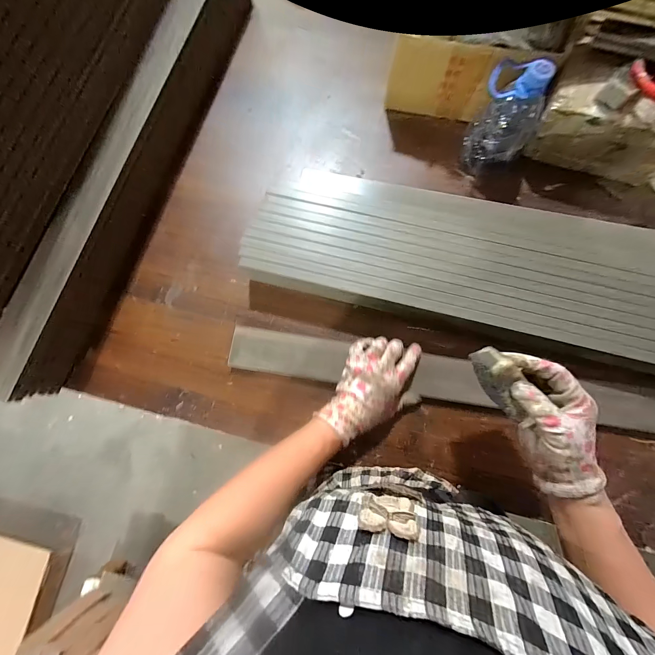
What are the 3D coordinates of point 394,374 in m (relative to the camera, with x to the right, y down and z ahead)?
(0.091, 0.065, 0.398)

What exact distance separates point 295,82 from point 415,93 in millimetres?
226

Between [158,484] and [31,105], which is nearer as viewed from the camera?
[31,105]

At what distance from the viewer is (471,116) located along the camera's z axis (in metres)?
0.498

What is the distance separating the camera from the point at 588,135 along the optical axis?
43.6 centimetres

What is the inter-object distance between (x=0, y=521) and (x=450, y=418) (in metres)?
1.796

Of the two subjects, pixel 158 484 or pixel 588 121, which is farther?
pixel 158 484

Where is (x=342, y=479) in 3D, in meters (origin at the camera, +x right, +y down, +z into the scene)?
(0.019, 0.194, 0.371)

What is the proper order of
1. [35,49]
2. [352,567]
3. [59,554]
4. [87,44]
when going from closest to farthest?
[352,567] → [35,49] → [87,44] → [59,554]

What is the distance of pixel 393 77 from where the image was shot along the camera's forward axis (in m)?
0.479

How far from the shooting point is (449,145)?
0.514 m

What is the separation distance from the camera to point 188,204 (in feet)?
1.683

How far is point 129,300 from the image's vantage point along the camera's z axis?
0.482 meters

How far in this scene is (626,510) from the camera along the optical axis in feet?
1.327

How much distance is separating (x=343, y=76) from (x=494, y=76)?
27.6 cm

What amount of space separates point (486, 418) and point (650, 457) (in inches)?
8.99

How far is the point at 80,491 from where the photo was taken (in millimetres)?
1195

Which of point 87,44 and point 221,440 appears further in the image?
point 221,440

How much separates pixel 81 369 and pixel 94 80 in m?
0.424

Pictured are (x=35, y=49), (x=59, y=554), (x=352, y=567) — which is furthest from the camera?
(x=59, y=554)

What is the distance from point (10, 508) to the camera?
3.884 ft

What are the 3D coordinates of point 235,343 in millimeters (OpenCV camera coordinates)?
(-143, 25, 451)

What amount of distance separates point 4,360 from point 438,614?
536 millimetres
